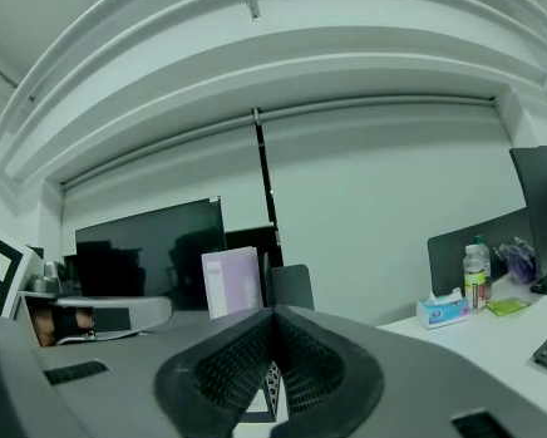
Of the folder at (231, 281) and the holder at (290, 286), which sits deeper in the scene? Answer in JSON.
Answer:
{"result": "holder"}
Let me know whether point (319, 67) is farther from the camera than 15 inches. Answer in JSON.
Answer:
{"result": true}
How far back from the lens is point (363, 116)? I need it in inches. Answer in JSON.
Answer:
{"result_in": 35}
